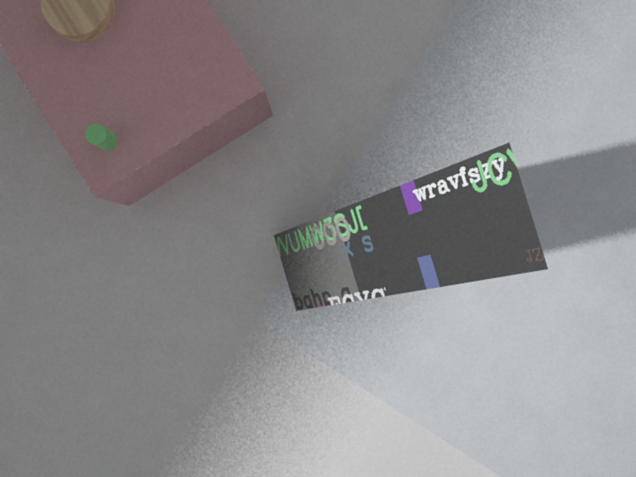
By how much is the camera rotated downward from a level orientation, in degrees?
about 89 degrees
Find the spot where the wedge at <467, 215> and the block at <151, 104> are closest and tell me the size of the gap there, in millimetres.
about 56mm
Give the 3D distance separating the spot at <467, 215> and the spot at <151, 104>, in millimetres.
about 158mm
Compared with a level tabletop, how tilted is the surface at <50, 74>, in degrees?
about 0 degrees
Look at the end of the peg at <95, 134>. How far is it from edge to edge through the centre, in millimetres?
about 9mm
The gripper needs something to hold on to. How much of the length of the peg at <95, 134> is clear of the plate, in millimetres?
about 17mm
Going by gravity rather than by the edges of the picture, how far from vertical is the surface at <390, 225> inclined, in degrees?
about 32 degrees
